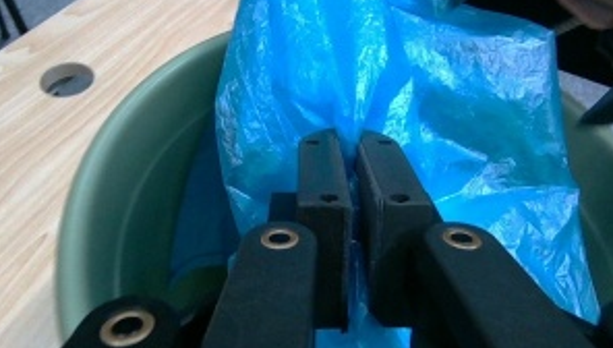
How distant is the bag @ <330, 30> from pixel <603, 253>? 150 millimetres
Straight-line distance, pixel <344, 235> to pixel <44, 34>? 516 millimetres
Depth check: which is nearer the camera, pixel <603, 253> or the bag @ <330, 30>? the bag @ <330, 30>
Can you see whether pixel <355, 90> or pixel <150, 179> is farther from the camera? pixel <150, 179>
What's the camera depth reading for pixel <54, 5>? 1455 millimetres
Which has more distance from the camera: pixel <344, 235> or pixel <429, 148>? pixel <429, 148>
Give an estimate of the distance between pixel <54, 5> and pixel <429, 148>. 1681 millimetres
the depth at pixel <44, 34>? 475 millimetres
